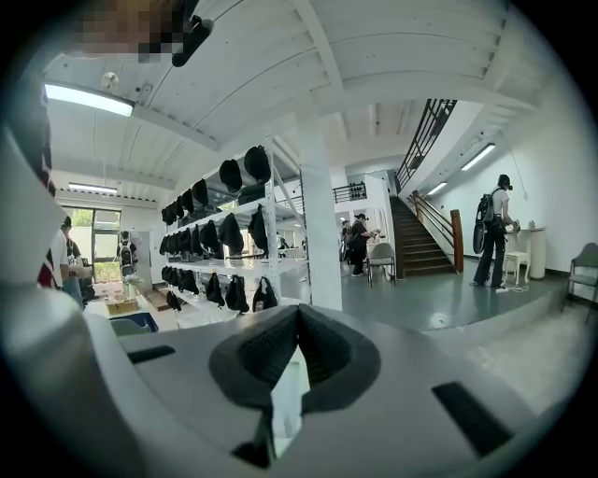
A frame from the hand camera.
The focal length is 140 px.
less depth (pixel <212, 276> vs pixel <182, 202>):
Pixel <212, 276>.
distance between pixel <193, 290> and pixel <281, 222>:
1083 millimetres.
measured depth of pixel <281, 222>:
1371 millimetres.
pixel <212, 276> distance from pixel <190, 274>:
431 millimetres.
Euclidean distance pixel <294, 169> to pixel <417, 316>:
1928 millimetres.
